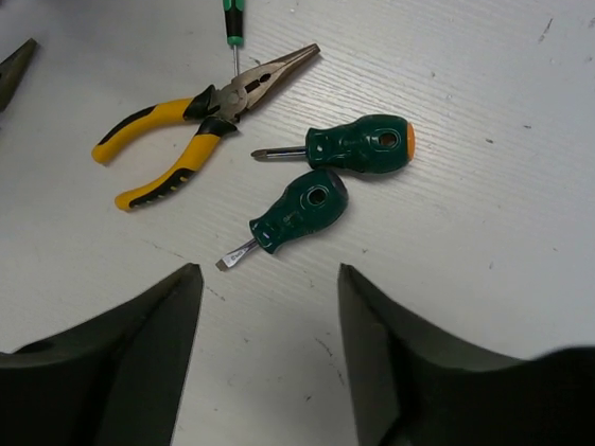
Q: How far off is the surface at (167,235) from whoever took this picture? Round it. Use a full sentence.
A: The z-distance from the camera to the surface at (167,235) is 0.28 m.
Q: Estimate depth: the surface at (18,280). Round it. Use a full sentence.
A: The camera sees the surface at (18,280) at a depth of 0.30 m.
Q: How far into the scene is the surface at (55,200), counting from the camera? Round it. Use a full sentence.
A: As far as I can tell, the surface at (55,200) is 0.29 m from the camera.
